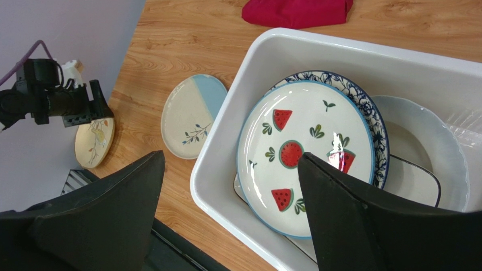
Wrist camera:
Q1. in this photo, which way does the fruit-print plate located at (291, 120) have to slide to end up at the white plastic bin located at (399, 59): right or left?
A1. right

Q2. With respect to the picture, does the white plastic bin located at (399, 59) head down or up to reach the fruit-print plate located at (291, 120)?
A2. down

